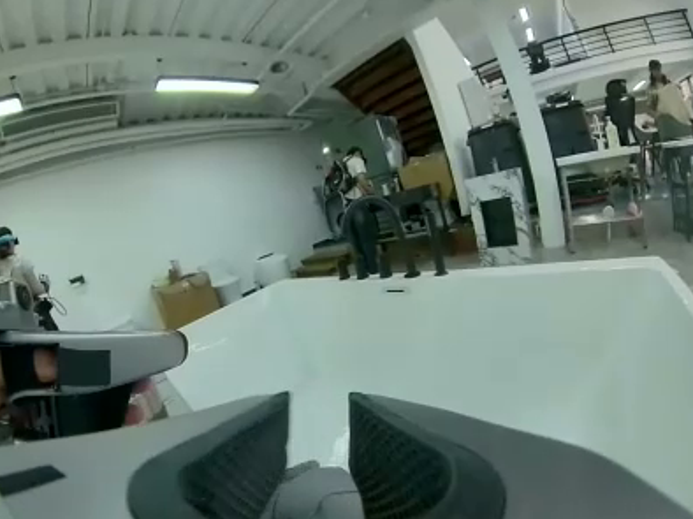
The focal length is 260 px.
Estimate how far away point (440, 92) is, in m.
2.662
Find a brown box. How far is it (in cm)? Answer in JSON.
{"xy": [187, 299], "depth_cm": 262.2}
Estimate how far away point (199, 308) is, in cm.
270.1
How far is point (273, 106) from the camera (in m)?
3.892
